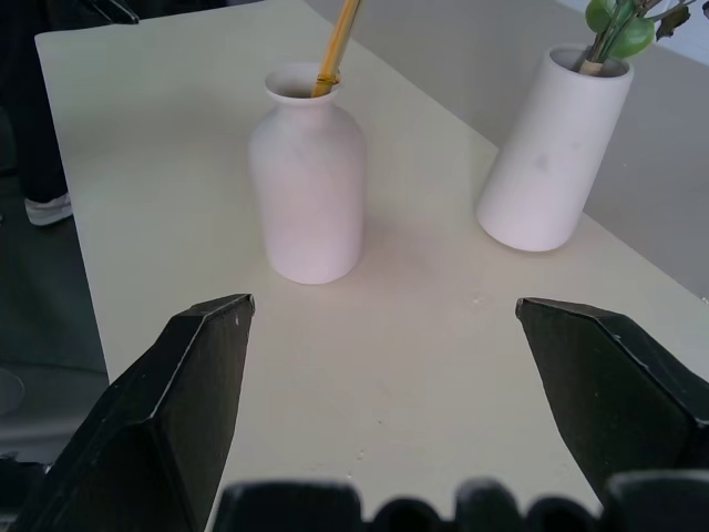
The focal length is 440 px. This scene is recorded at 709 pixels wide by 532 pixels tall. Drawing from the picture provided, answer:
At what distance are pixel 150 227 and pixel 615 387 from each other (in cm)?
36.2

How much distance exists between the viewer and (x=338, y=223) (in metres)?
0.289

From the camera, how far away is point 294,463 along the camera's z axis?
0.790ft

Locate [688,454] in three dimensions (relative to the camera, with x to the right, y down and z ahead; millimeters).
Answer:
(47, 26, 60)

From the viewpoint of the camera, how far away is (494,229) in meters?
0.353

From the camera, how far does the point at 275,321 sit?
0.306m

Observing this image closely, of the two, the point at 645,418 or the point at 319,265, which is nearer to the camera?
the point at 645,418

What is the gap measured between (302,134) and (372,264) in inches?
5.21

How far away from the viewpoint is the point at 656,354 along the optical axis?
0.223ft

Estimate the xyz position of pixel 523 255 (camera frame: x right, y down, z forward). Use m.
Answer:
(0.142, -0.007, 0.358)

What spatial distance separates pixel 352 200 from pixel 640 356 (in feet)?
0.744

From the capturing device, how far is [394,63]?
0.586 metres

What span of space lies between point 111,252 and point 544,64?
33.9 centimetres

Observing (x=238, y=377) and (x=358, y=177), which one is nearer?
(x=238, y=377)

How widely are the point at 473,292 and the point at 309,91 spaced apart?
0.184 meters

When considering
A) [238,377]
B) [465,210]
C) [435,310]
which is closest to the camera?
[238,377]

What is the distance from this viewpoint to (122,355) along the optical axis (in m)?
0.282

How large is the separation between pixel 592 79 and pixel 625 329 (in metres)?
0.244

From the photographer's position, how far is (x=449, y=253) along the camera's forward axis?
357 mm

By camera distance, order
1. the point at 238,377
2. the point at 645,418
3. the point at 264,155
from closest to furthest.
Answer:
the point at 645,418, the point at 238,377, the point at 264,155

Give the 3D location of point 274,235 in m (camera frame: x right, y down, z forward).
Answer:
(-0.052, -0.020, 0.306)

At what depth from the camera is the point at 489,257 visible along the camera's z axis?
14.01 inches

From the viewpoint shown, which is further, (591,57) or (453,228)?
(453,228)
